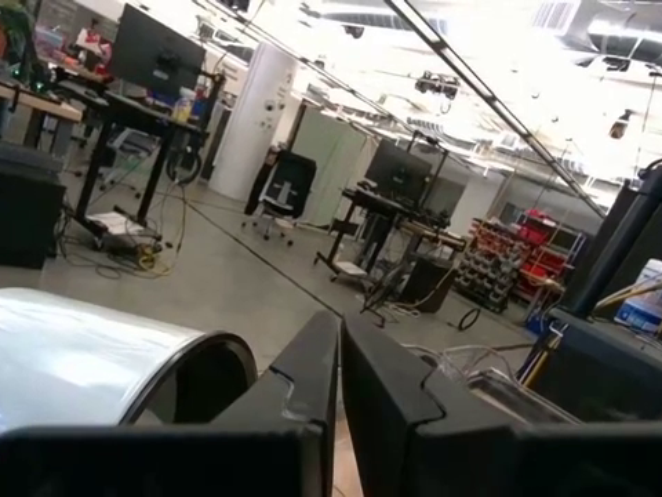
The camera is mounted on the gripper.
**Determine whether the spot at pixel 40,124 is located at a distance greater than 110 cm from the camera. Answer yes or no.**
Yes.

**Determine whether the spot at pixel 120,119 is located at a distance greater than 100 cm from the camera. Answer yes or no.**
Yes.

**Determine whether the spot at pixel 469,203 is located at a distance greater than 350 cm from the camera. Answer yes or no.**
Yes.

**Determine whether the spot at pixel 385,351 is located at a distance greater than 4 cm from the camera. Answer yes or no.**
Yes.

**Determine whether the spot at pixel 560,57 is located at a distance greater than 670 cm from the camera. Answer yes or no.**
No.

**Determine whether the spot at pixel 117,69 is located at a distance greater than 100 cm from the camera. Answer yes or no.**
Yes.

